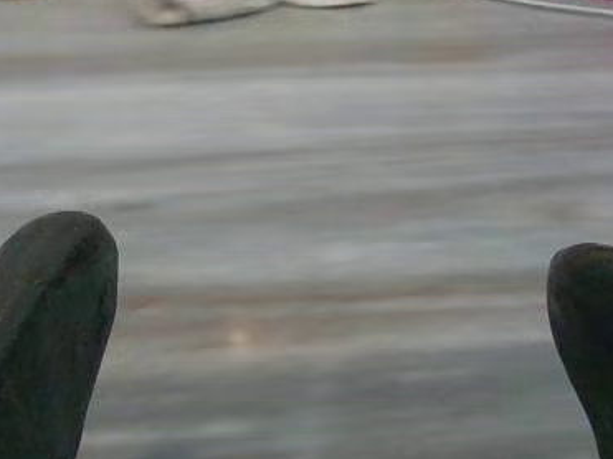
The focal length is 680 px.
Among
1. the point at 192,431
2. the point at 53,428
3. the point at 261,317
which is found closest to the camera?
the point at 53,428

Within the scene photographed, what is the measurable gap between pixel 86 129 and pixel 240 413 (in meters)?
0.156

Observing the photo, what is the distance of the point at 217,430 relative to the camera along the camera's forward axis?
5.72 inches

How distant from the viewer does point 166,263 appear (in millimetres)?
192

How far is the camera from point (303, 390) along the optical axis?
0.508 feet

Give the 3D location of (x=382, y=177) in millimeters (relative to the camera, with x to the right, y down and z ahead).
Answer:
(27, -19, 238)

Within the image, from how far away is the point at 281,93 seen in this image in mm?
298

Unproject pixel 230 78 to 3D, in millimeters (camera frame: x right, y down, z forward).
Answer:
(-35, -71, 312)

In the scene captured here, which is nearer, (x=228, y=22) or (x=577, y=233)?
(x=577, y=233)

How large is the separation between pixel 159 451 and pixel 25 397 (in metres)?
0.078

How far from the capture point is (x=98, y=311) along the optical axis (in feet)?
0.306

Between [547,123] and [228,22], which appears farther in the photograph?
[228,22]

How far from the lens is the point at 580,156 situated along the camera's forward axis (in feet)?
0.843

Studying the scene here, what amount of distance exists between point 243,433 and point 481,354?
62 mm

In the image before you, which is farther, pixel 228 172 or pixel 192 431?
pixel 228 172

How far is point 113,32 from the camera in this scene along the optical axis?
0.362m

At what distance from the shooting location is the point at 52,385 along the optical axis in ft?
0.248

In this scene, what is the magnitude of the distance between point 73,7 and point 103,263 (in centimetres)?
35.1

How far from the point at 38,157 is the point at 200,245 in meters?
0.084

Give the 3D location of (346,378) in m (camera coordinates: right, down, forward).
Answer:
(0.009, 0.035, 0.158)

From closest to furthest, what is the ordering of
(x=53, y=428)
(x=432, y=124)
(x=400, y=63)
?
1. (x=53, y=428)
2. (x=432, y=124)
3. (x=400, y=63)

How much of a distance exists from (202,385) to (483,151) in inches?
6.02

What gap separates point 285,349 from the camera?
0.165 m
